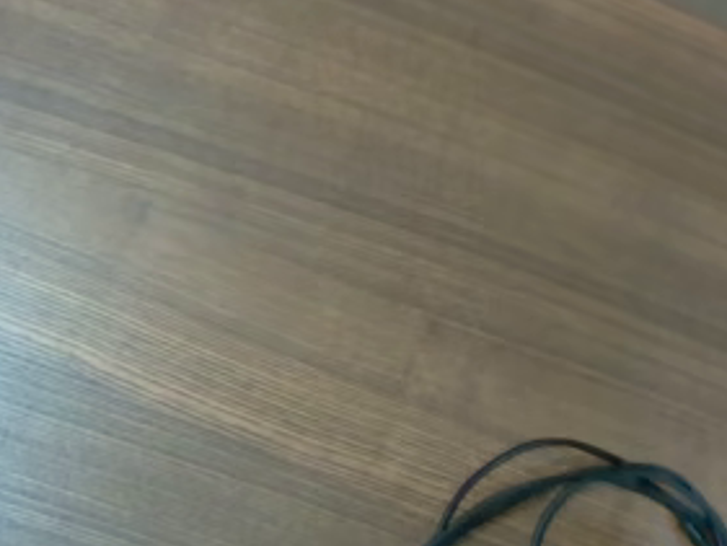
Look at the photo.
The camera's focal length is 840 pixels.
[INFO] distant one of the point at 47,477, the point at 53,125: the point at 53,125
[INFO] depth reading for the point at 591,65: 56 cm
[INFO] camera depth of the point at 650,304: 50 cm
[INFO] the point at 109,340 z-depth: 42 cm
